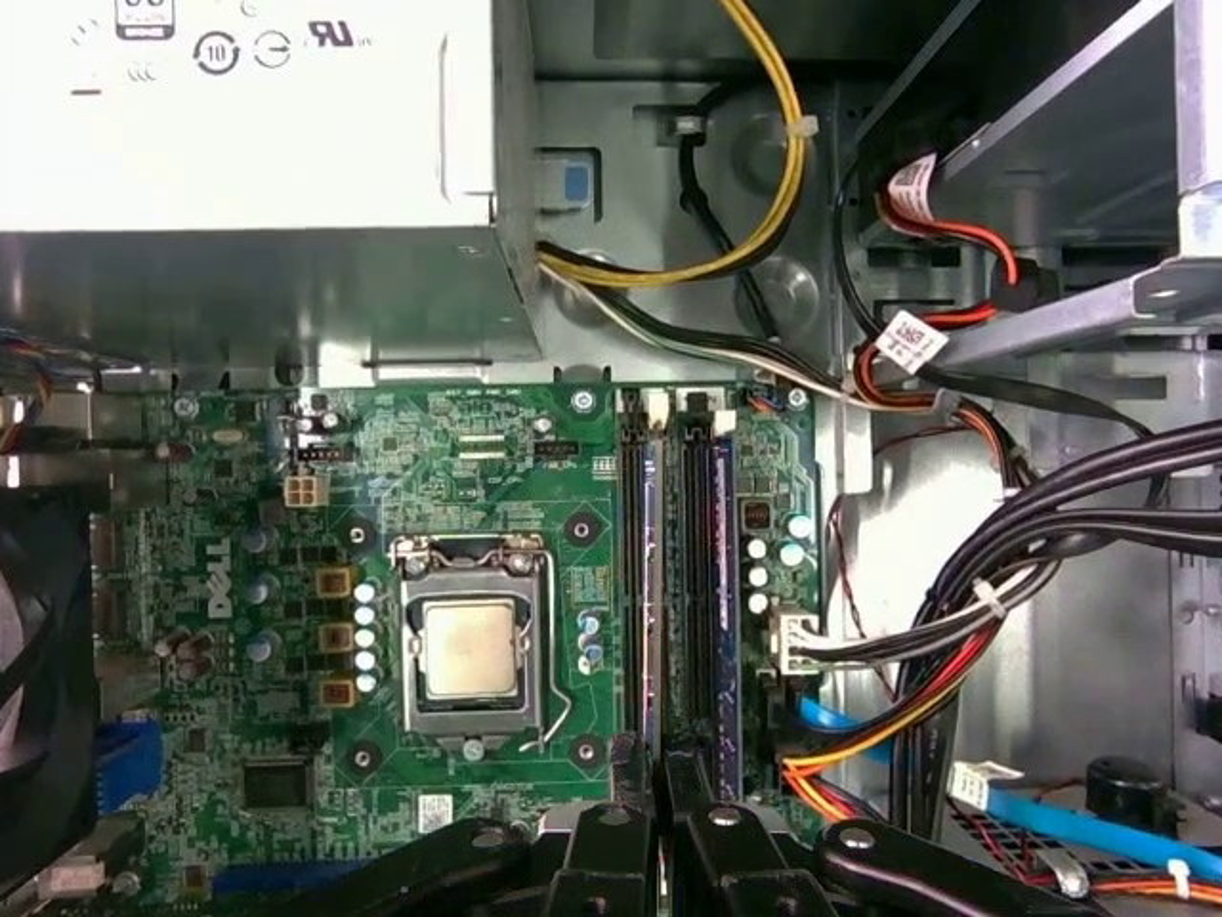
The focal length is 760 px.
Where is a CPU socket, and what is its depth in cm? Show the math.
Pixel: (478, 597)
Edges: (472, 537), (478, 735)
Size in pixels = √((478 - 472)² + (735 - 537)²) = 198 px
Actual size ≈ 6.6 cm
Distance = focal length × actual size / size in pixels = 760 × 6.6 / 198 = 25.3 cm
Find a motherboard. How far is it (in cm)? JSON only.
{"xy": [392, 612], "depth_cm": 25.2}
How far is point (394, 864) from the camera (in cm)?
9.2
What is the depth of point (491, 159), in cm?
11.4
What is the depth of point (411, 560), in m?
0.252
